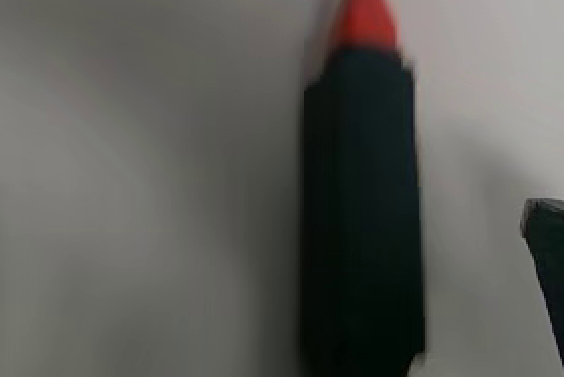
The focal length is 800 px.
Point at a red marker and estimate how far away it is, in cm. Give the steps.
Pixel: (361, 200)
Endpoints: (301, 275), (421, 275)
Size in pixels = 421 - 301 = 120 px
Physical size ≈ 1.7 cm
Distance = focal length * physical size / size in pixels = 800 * 1.7 / 120 = 11.3 cm
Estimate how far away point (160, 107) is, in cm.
12.0
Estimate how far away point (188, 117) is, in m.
0.12
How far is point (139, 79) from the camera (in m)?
0.12
